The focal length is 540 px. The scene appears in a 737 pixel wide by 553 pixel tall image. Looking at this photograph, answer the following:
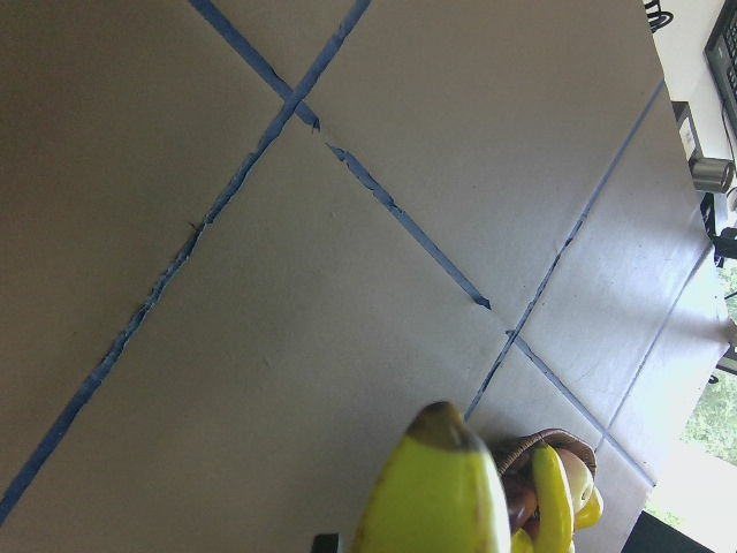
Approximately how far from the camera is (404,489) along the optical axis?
128 millimetres

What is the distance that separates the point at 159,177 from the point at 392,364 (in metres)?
0.28

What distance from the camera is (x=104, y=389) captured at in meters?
0.34

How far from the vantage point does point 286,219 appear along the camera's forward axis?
391 mm

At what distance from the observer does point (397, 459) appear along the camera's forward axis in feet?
0.45

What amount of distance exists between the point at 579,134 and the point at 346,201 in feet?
1.09

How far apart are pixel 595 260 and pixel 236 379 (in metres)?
0.52

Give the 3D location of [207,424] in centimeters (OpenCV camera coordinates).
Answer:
(-11.9, 10.7, 39.5)

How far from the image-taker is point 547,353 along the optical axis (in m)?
0.69

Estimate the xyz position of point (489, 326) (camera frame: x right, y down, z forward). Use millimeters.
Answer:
(134, 52, 594)

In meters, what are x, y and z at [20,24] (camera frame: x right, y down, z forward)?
(-0.173, -0.126, 0.263)

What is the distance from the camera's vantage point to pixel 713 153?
1.09 metres

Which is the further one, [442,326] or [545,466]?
[545,466]

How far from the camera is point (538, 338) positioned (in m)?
0.67

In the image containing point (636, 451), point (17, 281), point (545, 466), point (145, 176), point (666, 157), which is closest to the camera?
point (17, 281)

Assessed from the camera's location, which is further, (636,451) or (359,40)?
(636,451)

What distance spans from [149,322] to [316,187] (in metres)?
0.15

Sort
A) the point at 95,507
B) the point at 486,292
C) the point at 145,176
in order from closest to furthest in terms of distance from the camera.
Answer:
1. the point at 145,176
2. the point at 95,507
3. the point at 486,292

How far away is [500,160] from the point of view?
529 millimetres

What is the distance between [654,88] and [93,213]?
68.1cm

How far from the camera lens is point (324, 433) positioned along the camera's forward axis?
1.559ft

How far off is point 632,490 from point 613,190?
0.69 metres

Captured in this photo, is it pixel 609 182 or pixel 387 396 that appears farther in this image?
pixel 609 182
